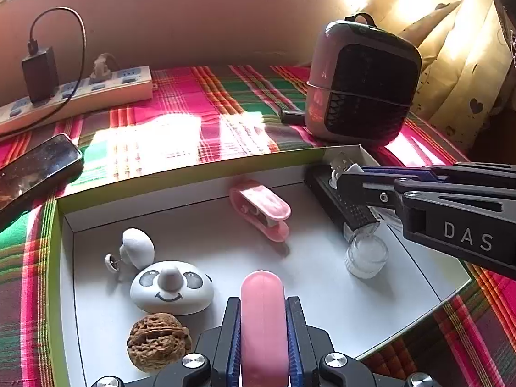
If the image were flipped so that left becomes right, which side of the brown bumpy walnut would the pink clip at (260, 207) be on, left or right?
left
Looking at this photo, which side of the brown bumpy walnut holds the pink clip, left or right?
right
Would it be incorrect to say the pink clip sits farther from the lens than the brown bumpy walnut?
no
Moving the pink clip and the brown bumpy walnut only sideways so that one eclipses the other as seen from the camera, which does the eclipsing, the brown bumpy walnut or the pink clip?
the brown bumpy walnut
